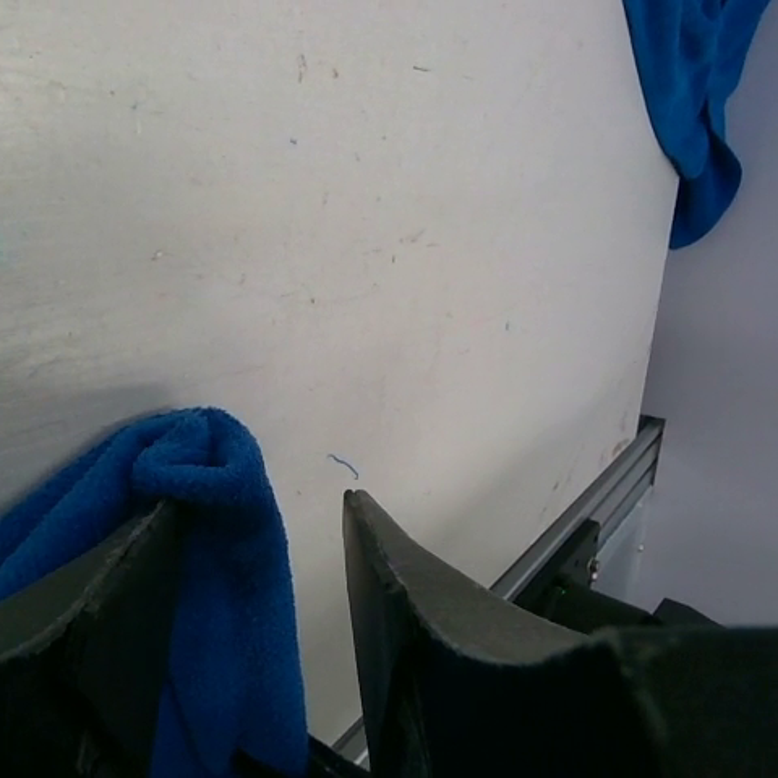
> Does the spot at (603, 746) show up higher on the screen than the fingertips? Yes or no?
no
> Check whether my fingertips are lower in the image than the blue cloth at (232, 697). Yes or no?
no
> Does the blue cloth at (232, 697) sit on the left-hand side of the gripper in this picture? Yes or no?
yes
